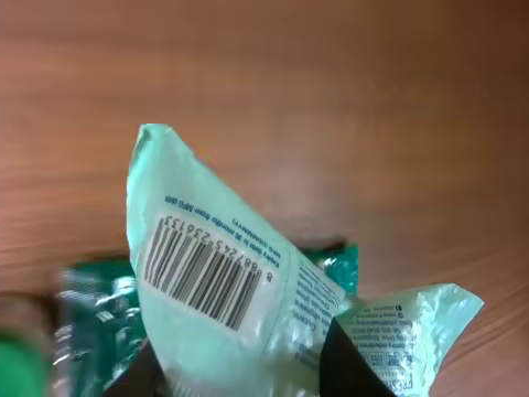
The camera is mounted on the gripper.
how long the barcode is in centimeters? No need to be exact. Digits only.
Answer:
2
The turquoise pack seen at (241, 303) and the barcode seen at (197, 269): distance in centimeters? No need to be exact. Digits only.
Answer:
1
Does the barcode have a width larger than 3 cm? Yes or no?
Answer:
No
Give me the depth of the turquoise pack seen at (241, 303). Measure in centimeters. No need to be exact. Digits only.
Answer:
7
